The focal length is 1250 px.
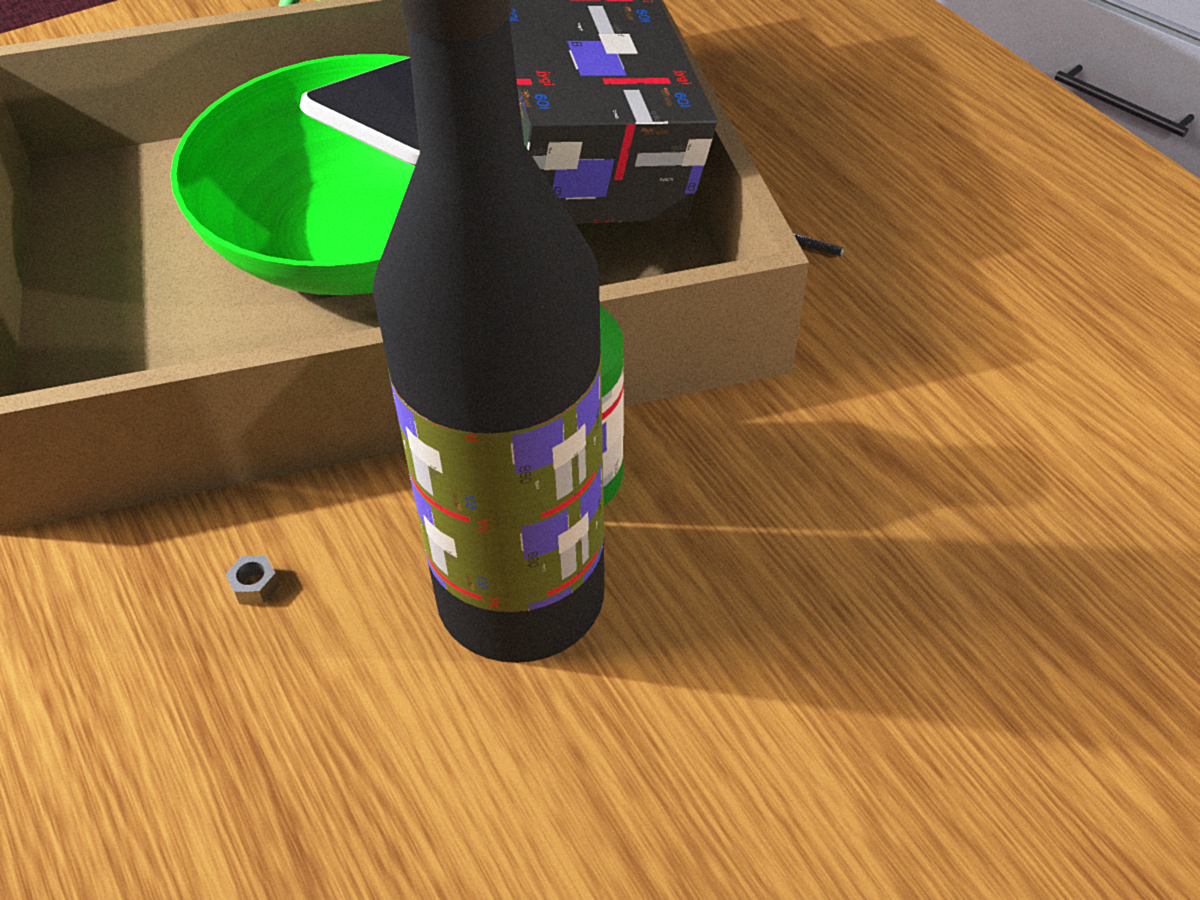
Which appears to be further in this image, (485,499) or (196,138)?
(196,138)

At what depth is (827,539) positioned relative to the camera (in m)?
0.576

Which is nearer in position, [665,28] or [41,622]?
[41,622]

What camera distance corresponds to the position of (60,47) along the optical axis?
0.718 meters

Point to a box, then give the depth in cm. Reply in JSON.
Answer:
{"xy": [610, 107], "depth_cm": 60.2}

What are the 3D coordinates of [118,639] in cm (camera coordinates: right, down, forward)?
(-21.1, 8.3, 54.6)

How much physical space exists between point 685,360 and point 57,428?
0.956 feet

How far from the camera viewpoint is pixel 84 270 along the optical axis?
70.0cm

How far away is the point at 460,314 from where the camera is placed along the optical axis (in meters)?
0.388

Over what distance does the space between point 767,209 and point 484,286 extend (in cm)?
26.8

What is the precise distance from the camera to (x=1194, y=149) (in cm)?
136.7

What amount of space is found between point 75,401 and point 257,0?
46.4 cm

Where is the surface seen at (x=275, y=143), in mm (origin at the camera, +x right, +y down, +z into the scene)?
(-191, -180, 732)

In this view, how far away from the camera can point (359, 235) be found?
2.330 feet

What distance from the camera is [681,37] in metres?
0.716

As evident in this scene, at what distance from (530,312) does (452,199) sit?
4.3 cm

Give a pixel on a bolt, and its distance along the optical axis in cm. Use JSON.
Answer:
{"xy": [819, 245], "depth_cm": 70.1}

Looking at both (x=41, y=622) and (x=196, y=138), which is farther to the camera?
(x=196, y=138)

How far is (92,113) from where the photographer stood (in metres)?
0.753
